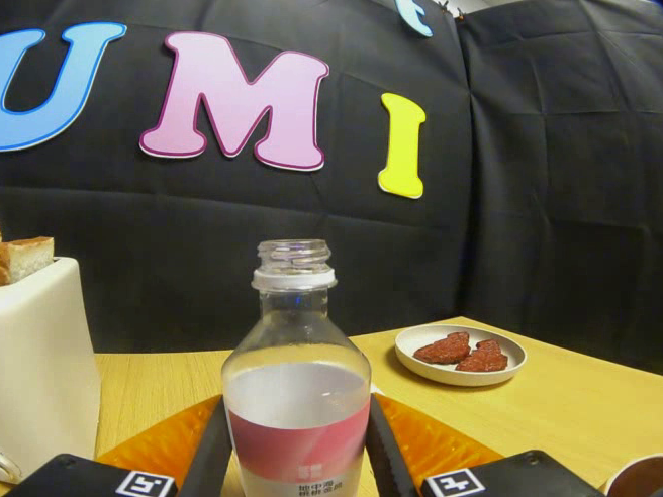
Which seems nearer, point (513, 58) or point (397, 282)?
point (397, 282)

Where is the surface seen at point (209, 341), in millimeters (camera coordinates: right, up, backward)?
(-205, -181, -513)

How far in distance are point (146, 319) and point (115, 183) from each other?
0.247 meters

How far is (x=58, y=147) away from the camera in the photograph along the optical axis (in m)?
0.347

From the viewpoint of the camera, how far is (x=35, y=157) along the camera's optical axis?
325mm

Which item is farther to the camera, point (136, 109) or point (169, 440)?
point (136, 109)

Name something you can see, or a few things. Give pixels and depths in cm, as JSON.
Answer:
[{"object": "bottle", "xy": [297, 411], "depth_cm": 10.2}]

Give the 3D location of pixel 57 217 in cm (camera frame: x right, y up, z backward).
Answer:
(-39.5, 5.8, -35.8)

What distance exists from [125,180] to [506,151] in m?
1.052

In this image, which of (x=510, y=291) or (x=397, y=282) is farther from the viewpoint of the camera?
(x=510, y=291)

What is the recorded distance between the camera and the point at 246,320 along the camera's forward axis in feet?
1.806

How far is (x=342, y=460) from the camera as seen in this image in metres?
0.108

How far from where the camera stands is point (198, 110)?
47.8 centimetres

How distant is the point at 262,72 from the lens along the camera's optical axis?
539 mm

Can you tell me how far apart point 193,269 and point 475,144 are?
97.3cm

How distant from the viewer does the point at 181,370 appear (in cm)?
37.3

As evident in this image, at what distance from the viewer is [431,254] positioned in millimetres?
858

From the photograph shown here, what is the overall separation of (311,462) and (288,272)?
8.6cm
